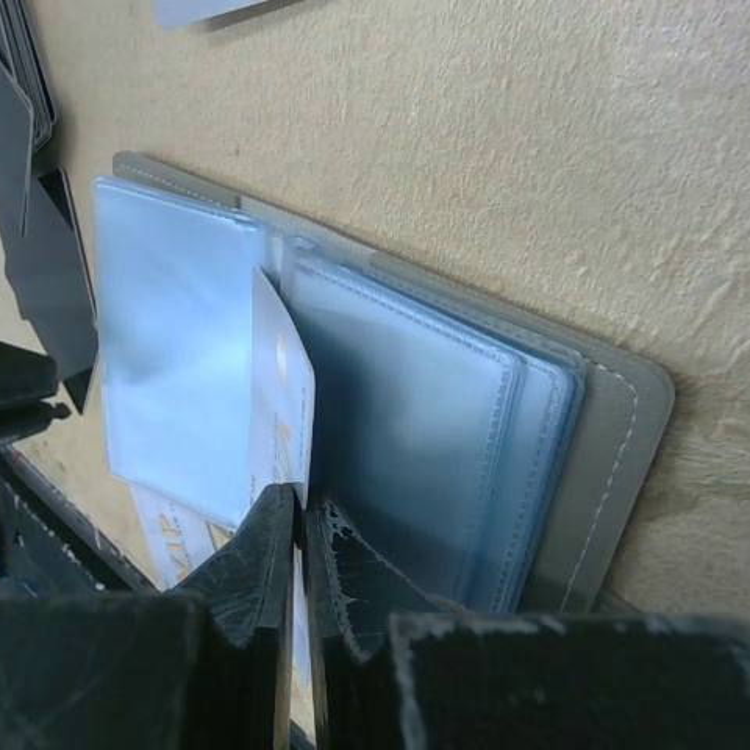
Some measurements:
the grey card holder at (614,436) side-to-side offset ... right 4.8cm
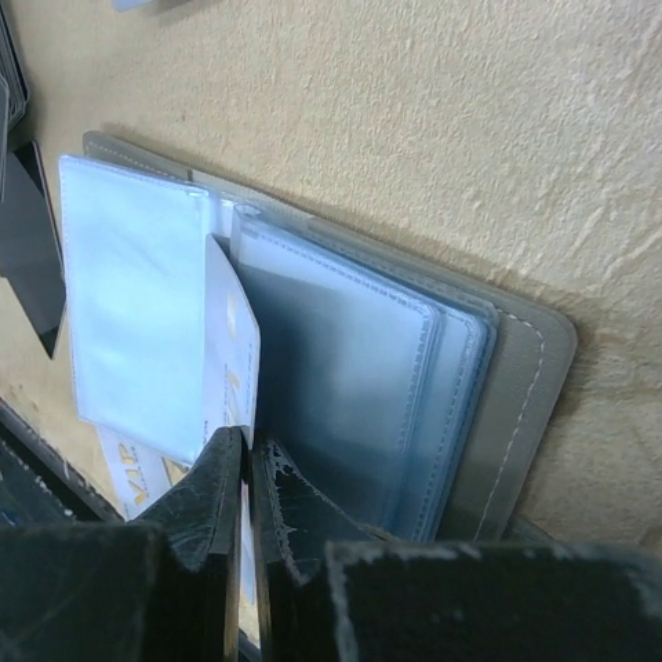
the grey card holder at (533,348) side-to-side offset ... right 4.9cm
